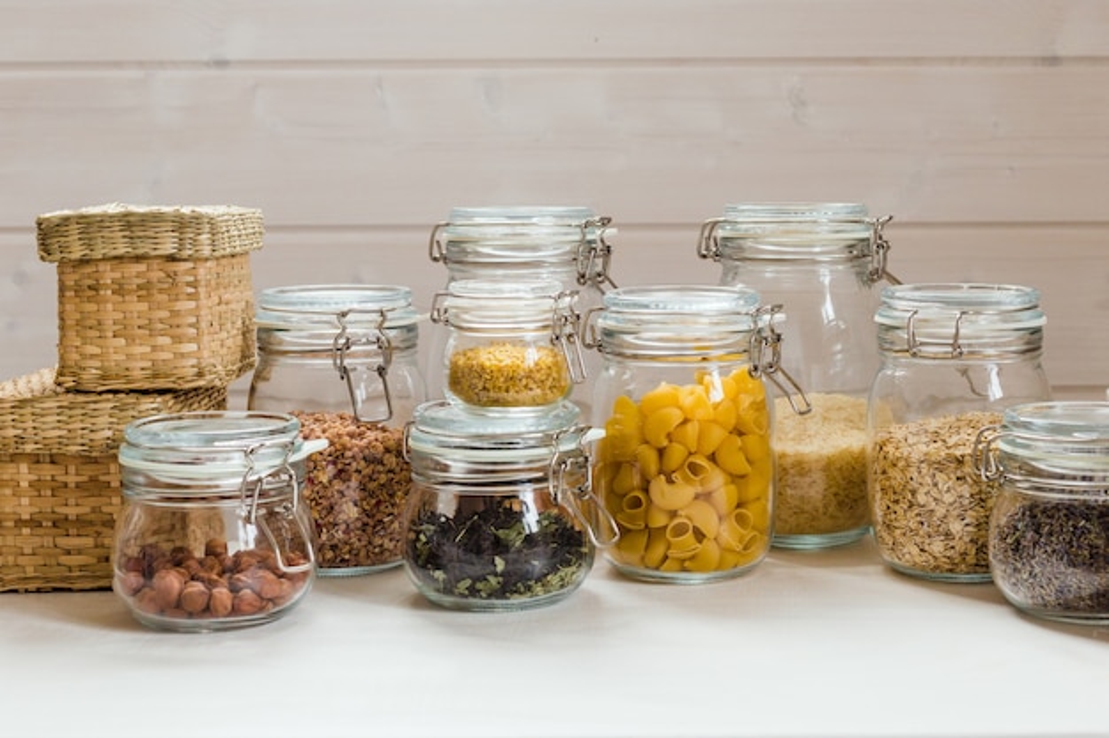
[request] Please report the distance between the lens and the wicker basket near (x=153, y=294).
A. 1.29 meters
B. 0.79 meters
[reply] A. 1.29 meters
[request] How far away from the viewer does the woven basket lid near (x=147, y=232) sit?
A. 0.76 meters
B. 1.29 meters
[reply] B. 1.29 meters
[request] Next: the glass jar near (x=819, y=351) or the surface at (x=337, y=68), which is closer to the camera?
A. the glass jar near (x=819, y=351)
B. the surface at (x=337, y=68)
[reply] A. the glass jar near (x=819, y=351)
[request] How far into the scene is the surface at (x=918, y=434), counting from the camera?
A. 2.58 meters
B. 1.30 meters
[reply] B. 1.30 meters
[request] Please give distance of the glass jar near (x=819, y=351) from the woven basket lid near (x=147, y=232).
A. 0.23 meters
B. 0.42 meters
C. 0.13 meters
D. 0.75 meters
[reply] B. 0.42 meters
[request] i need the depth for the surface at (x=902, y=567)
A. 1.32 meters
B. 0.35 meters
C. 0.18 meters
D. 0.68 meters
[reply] A. 1.32 meters
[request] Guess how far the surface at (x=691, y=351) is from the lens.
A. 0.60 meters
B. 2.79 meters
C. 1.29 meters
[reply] C. 1.29 meters
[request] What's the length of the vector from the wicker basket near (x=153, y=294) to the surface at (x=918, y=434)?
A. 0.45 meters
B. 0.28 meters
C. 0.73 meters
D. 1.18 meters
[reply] A. 0.45 meters
